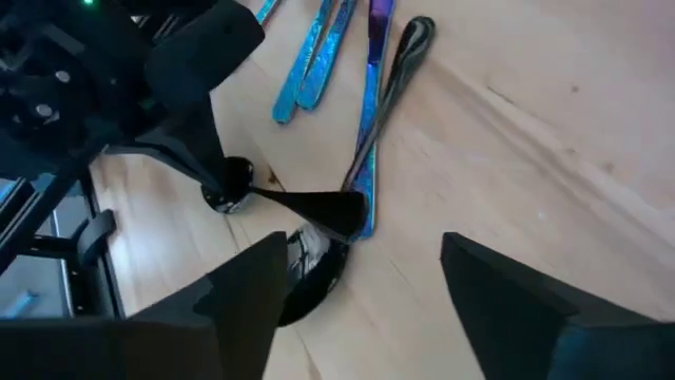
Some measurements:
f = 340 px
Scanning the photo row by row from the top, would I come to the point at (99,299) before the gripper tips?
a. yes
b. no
b.
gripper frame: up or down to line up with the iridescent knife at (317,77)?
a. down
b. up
b.
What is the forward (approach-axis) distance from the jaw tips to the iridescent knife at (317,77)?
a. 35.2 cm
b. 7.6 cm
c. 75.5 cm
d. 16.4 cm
d.
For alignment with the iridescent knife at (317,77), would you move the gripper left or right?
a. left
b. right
a.
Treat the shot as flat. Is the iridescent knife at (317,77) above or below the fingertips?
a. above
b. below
a.
